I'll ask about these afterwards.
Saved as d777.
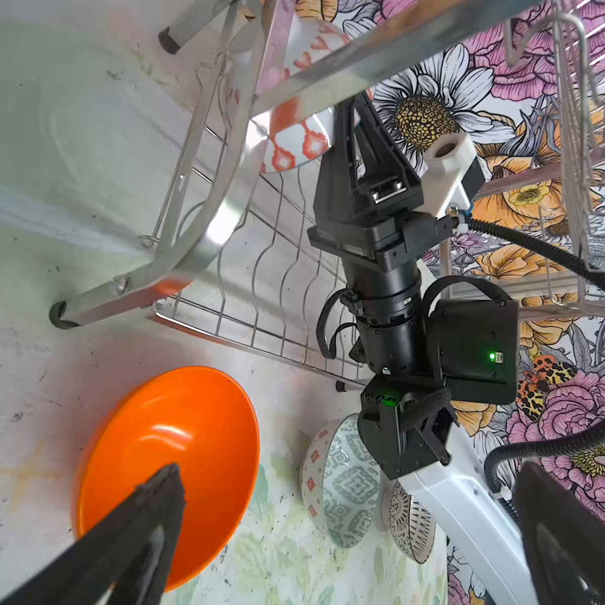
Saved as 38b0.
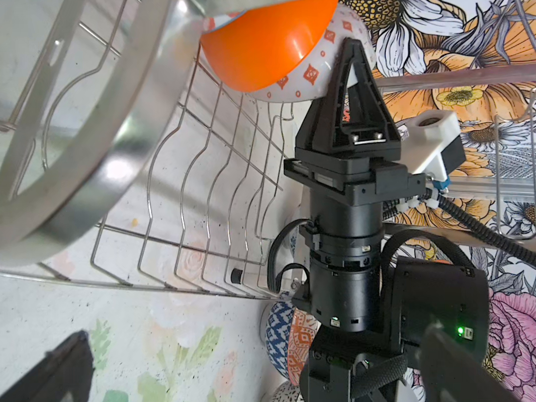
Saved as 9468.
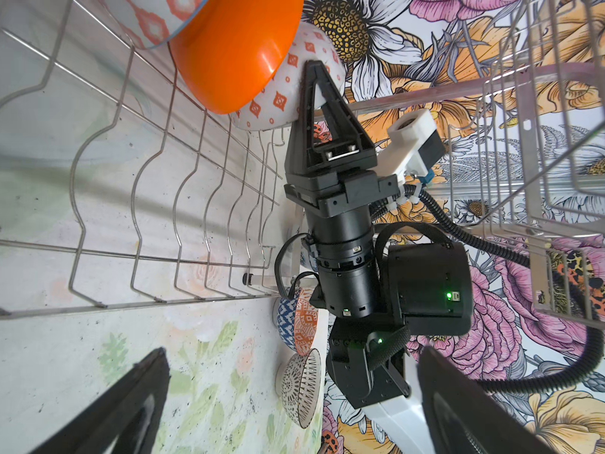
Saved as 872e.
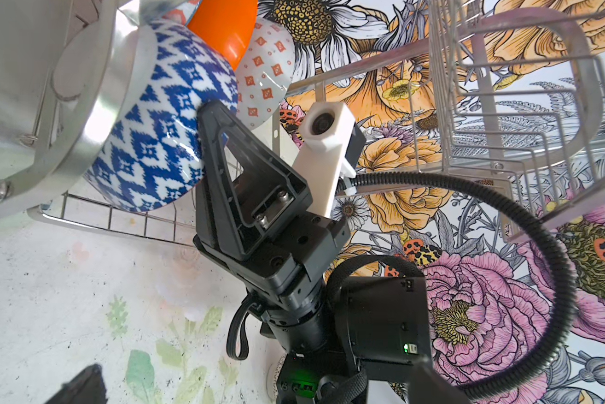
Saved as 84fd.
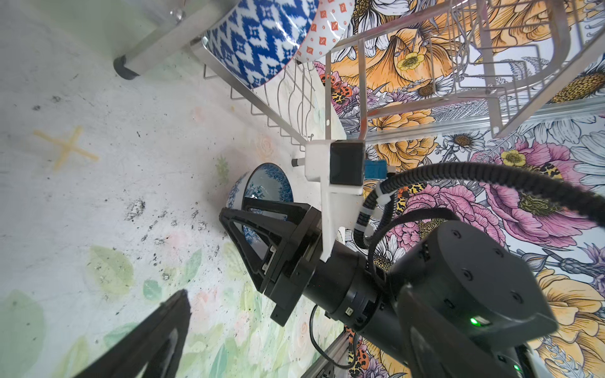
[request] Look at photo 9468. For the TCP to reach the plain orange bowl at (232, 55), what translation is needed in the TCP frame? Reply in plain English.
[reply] It's 3.7 centimetres left, 10.1 centimetres up and 12.5 centimetres forward.
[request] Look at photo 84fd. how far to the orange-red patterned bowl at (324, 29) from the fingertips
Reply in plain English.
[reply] 32.1 centimetres, roughly.
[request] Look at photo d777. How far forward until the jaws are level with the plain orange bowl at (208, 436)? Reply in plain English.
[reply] Something like 11.8 centimetres.
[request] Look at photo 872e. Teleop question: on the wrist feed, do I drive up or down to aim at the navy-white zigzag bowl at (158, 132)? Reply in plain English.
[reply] In the picture, up.
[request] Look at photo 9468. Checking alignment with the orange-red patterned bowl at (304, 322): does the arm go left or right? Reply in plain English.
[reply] That's right.
